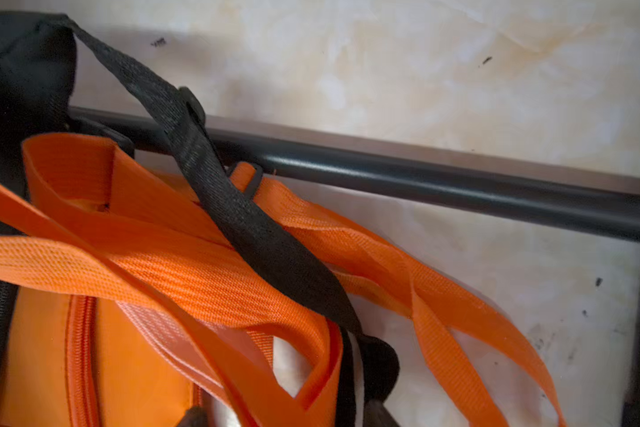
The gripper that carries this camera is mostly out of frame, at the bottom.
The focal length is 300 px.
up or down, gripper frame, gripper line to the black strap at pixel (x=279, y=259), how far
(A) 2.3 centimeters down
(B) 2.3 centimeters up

(B) 2.3 centimeters up

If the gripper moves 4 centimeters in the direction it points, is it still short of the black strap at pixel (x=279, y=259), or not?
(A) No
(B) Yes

(B) Yes

